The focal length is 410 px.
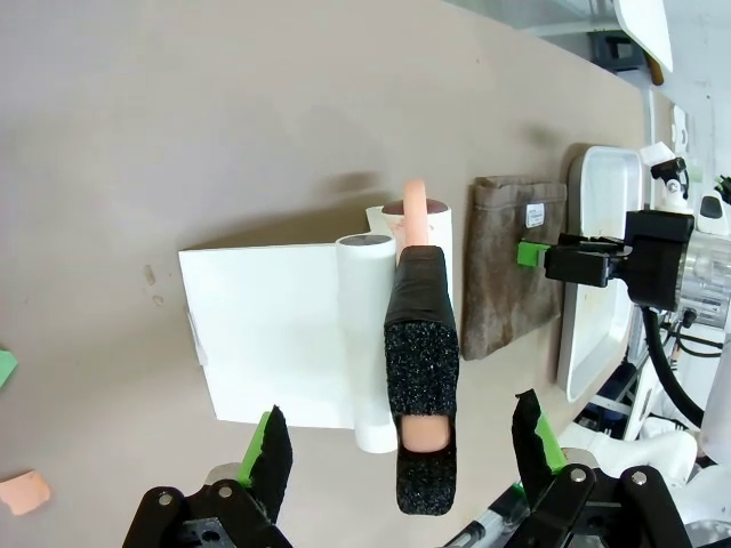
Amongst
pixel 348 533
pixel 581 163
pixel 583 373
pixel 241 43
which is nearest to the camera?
pixel 241 43

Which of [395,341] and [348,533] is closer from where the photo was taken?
[395,341]

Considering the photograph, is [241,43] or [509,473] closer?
[241,43]

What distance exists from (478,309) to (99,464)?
1.034 feet

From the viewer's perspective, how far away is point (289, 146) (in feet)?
0.751

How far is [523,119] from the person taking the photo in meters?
0.376

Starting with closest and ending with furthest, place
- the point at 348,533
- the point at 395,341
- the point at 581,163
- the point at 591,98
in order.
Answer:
the point at 395,341, the point at 348,533, the point at 581,163, the point at 591,98

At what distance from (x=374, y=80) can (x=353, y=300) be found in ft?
0.538

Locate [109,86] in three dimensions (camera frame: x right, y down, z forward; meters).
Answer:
(-0.124, -0.094, 0.158)

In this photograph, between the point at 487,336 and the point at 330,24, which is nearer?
the point at 330,24

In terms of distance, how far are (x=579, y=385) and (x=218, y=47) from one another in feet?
2.045

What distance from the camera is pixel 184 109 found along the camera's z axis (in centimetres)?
18.6

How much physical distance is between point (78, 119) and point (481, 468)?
20.26 inches

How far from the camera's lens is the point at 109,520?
0.625 ft

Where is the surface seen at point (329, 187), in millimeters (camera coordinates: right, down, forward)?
(-23, -57, 252)

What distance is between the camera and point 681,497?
55.0 centimetres

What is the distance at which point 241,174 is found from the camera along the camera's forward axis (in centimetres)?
21.4

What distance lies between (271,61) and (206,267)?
122 millimetres

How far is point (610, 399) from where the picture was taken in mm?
1821

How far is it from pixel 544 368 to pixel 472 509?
0.211 meters

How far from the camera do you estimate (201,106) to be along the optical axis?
19.2cm

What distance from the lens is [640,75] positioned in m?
2.469

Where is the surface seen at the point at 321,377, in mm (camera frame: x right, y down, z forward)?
(-23, 49, 206)
